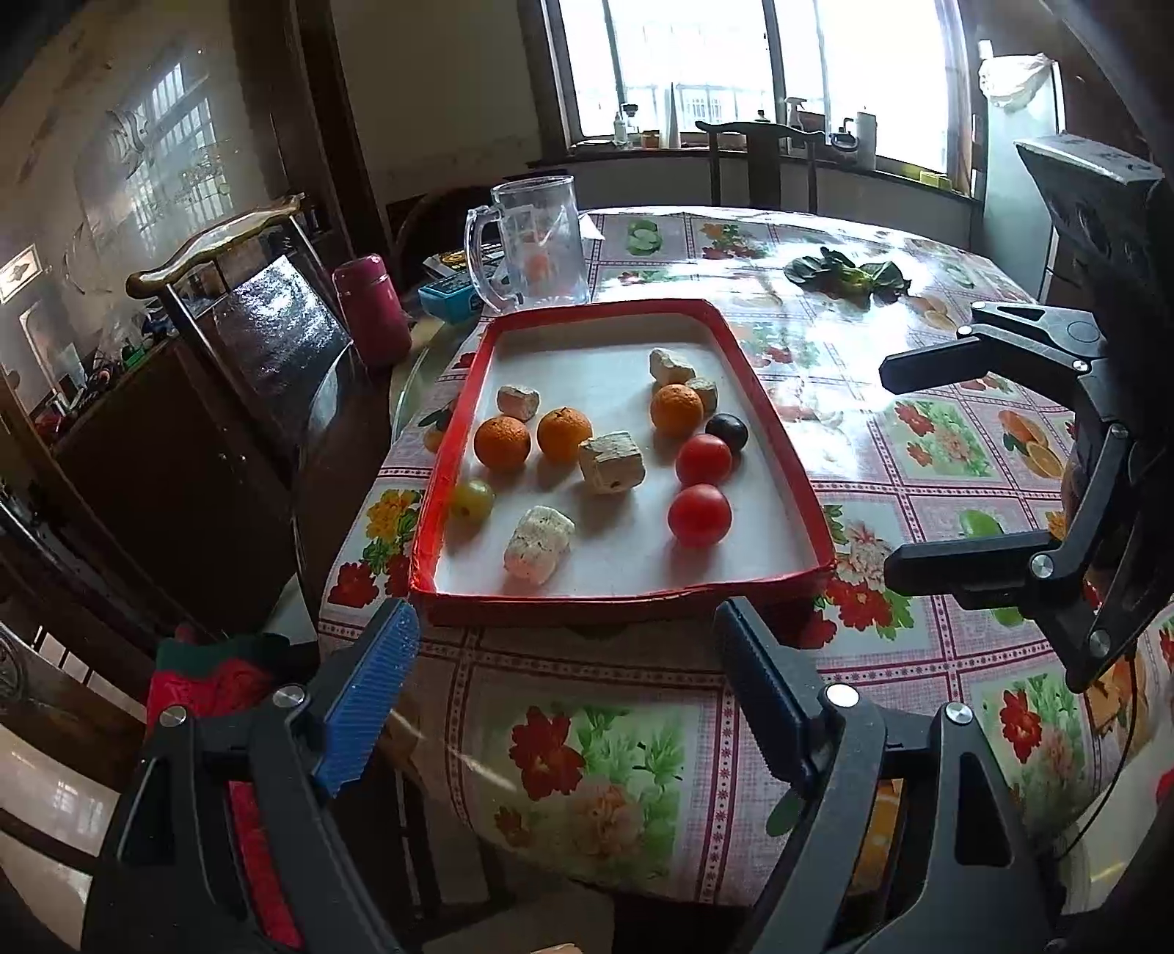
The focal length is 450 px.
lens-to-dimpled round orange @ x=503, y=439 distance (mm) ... 279
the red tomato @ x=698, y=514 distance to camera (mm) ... 215
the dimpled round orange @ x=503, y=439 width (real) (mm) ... 36
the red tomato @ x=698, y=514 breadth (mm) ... 32
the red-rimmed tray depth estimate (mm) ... 383
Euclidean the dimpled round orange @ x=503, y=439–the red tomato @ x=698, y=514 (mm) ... 129
